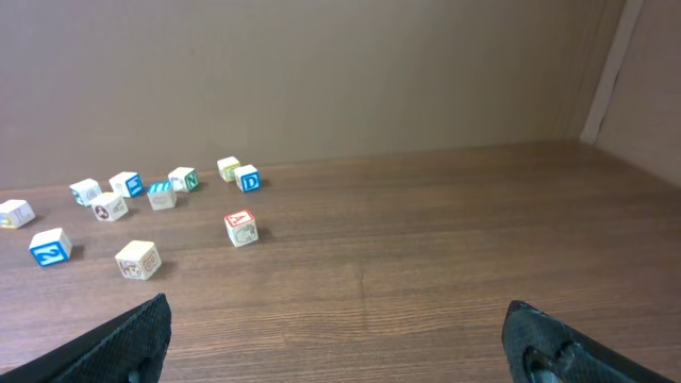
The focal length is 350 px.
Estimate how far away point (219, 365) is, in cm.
28.6
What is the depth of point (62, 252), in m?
0.413
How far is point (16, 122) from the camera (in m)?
0.554
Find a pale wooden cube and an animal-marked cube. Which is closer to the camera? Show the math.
Pale wooden cube: pixel (17, 214), depth ≈ 48.6 cm
Animal-marked cube: pixel (239, 221), depth ≈ 42.1 cm
Compare the depths: 42.1 < 48.6
Answer: animal-marked cube
